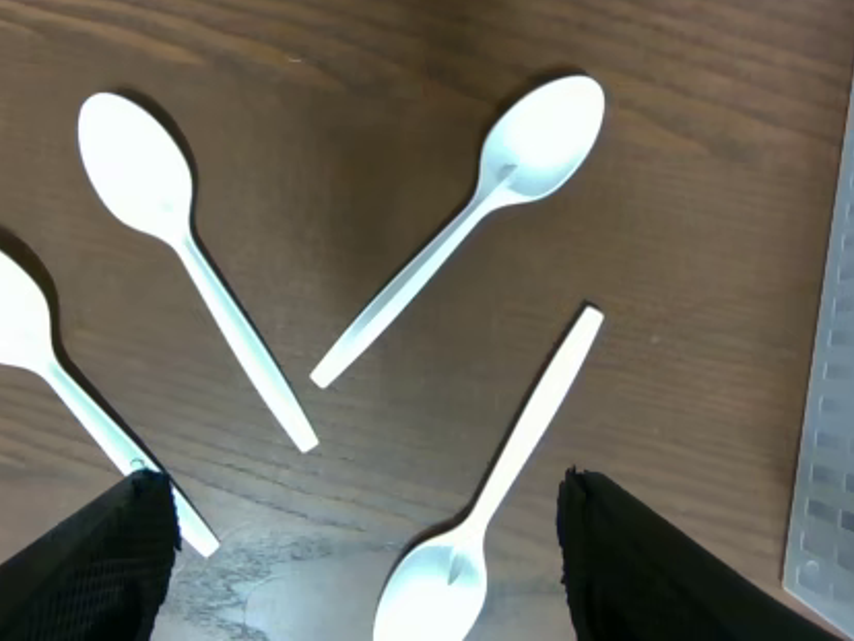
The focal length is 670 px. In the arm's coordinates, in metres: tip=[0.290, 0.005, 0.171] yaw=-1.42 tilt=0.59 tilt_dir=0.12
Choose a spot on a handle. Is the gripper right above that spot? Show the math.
Handle: at (238, 330)
Spot straight below the gripper: (347, 412)
Offset right in the image ~ -0.046 m
Offset up in the image ~ 0.033 m
Image right, in the arm's axes = (cos(yaw), sin(yaw)) = (cos(-1.42), sin(-1.42)) = (0.150, -0.989)
Image up, in the arm's axes = (-sin(yaw), cos(yaw)) = (0.989, 0.150)
Move = offset right * image right + offset up * image up = -0.046 * (0.150, -0.989) + 0.033 * (0.989, 0.150) = (0.026, 0.050) m
New position = tip + move = (0.290, 0.005) + (0.026, 0.050) = (0.316, 0.055) m
Distance to move = sqrt(0.026**2 + 0.050**2) = 0.056 m
Lined up (within 0.02 m)? 0.056 >= 0.02, so no
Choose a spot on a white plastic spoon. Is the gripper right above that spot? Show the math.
White plastic spoon: at (137, 167)
Spot straight below the gripper: (347, 412)
Offset right in the image ~ -0.088 m
Offset up in the image ~ 0.099 m
Image right, in the arm's axes = (cos(yaw), sin(yaw)) = (cos(-1.42), sin(-1.42)) = (0.150, -0.989)
Image up, in the arm's axes = (-sin(yaw), cos(yaw)) = (0.989, 0.150)
Move = offset right * image right + offset up * image up = -0.088 * (0.150, -0.989) + 0.099 * (0.989, 0.150) = (0.085, 0.102) m
New position = tip + move = (0.290, 0.005) + (0.085, 0.102) = (0.375, 0.107) m
Distance to move = sqrt(0.085**2 + 0.102**2) = 0.133 m
Lined up (within 0.02 m)? 0.133 >= 0.02, so no
